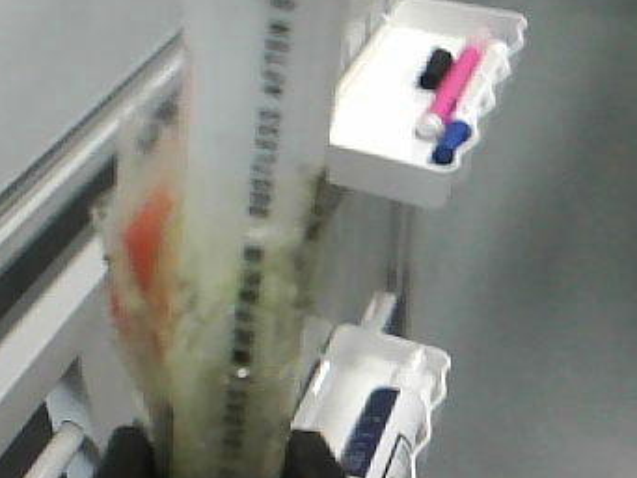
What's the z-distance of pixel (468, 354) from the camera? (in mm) 1345mm
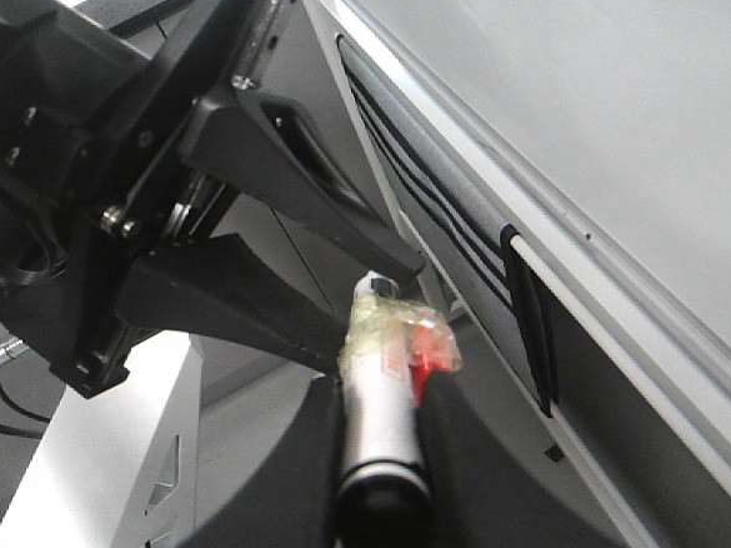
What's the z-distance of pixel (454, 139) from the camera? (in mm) 450mm
